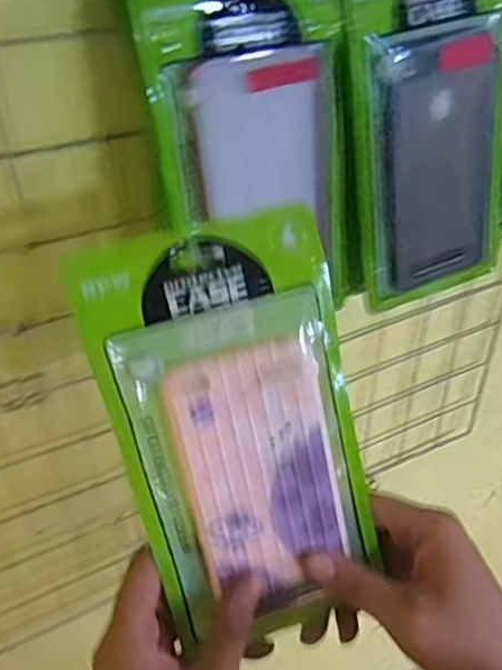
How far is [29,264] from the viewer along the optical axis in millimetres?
454

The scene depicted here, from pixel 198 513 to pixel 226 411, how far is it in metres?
0.052

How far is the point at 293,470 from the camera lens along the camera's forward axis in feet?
1.102

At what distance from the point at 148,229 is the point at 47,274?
70mm

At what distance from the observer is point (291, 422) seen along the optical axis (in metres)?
0.331

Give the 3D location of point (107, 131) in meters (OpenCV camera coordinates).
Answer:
(-0.083, -0.118, 0.431)

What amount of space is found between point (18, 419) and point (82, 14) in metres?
0.275

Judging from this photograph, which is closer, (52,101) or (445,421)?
(52,101)

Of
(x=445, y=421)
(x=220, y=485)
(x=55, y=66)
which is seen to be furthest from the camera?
(x=445, y=421)

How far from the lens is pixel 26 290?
460mm

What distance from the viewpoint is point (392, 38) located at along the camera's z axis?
40.4 cm

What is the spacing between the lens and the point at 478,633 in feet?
1.048

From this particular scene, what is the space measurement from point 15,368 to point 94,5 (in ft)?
0.756

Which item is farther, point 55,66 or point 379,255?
point 379,255

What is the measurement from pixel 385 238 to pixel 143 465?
0.234 metres

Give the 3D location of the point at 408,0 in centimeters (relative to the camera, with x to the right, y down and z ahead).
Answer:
(8.9, -18.6, 40.2)

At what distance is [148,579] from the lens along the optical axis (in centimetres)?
32.7

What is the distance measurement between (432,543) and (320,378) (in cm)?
10.2

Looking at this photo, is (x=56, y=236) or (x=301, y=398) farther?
(x=56, y=236)

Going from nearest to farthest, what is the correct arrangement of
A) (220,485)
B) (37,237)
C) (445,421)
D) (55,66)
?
(220,485) < (55,66) < (37,237) < (445,421)

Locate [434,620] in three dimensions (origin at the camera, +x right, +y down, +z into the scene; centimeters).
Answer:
(8.8, 13.7, 32.0)

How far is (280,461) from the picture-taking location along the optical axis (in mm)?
334

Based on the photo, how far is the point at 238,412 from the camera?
1.066 feet
